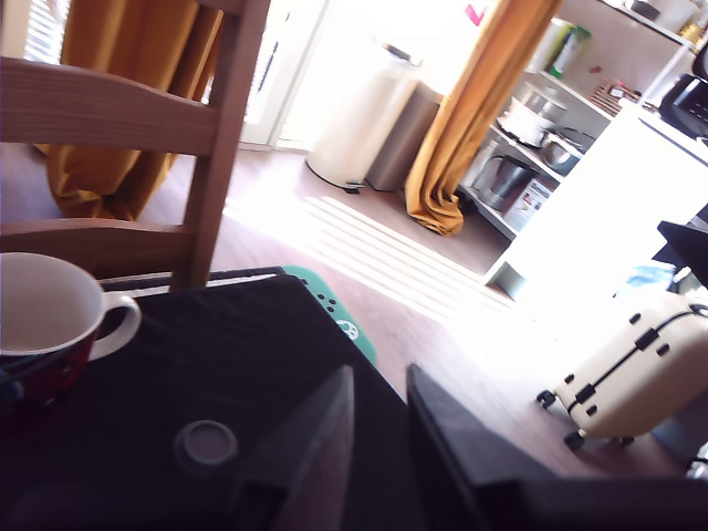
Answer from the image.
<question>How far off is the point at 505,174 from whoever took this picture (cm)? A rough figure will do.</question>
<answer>297 centimetres.</answer>
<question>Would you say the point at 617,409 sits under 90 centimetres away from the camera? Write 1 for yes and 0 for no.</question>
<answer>0</answer>
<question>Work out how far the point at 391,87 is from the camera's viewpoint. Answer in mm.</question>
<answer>2328 millimetres.</answer>
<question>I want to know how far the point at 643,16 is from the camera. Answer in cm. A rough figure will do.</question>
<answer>228 centimetres.</answer>
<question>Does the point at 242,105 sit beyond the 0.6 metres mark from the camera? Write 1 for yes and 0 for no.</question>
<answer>0</answer>
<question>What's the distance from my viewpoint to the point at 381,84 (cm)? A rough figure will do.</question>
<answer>232 centimetres.</answer>
